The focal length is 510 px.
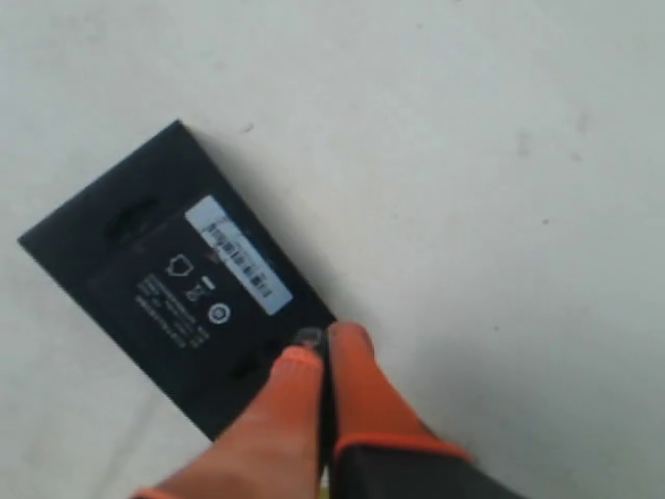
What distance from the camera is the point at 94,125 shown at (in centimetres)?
15.3

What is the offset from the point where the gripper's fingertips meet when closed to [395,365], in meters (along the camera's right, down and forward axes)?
(0.025, 0.021, 0.075)

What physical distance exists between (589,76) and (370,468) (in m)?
0.187

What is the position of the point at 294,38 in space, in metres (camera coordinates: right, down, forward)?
(-0.012, -0.061, 0.167)

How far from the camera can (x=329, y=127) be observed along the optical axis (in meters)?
0.175

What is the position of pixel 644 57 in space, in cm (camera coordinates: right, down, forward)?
(12.5, -6.8, 20.5)

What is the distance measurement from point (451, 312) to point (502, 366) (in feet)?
0.114

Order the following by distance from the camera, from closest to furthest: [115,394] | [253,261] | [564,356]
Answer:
1. [253,261]
2. [115,394]
3. [564,356]

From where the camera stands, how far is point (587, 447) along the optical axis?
230 mm

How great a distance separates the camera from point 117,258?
0.444ft

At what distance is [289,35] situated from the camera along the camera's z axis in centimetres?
16.6

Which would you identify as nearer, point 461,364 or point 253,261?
point 253,261

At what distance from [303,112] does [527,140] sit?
88 millimetres

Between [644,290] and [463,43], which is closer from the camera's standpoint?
[463,43]

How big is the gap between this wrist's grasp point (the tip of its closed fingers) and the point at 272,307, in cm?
3.5

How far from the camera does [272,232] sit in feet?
0.571

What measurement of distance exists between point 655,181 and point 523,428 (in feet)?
0.386

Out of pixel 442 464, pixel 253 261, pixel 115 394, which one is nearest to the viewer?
pixel 442 464

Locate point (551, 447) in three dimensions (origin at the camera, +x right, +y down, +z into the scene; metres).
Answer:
(0.095, 0.095, 0.223)

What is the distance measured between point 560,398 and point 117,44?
0.216 metres

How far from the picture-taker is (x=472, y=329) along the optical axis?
0.203 meters

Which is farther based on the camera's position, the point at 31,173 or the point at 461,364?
the point at 461,364

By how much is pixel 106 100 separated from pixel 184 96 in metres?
0.022

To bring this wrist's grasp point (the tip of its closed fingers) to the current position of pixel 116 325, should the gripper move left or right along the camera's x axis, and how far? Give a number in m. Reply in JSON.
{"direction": "left", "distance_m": 0.057}

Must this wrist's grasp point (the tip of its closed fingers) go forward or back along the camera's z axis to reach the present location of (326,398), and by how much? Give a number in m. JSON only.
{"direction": "back", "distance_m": 0.021}

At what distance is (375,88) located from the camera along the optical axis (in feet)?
0.581

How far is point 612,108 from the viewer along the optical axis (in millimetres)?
206
